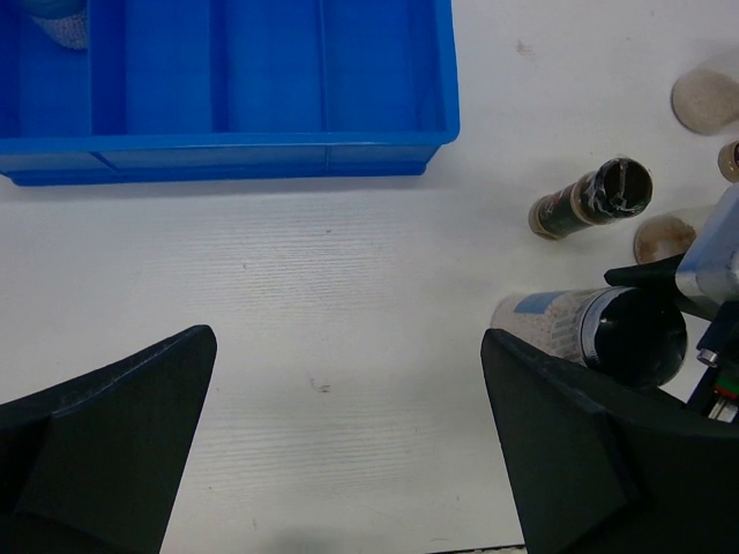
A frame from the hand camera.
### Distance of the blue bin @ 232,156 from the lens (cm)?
About 32.5 cm from the camera.

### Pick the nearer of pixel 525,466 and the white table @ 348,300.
Pixel 525,466 is nearer.

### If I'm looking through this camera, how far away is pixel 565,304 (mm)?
Approximately 274 mm.

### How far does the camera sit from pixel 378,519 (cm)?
Approximately 36.1 cm.

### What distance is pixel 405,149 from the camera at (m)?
Pixel 405,149 sits about 0.325 m away.

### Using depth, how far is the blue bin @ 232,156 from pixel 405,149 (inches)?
4.9 in

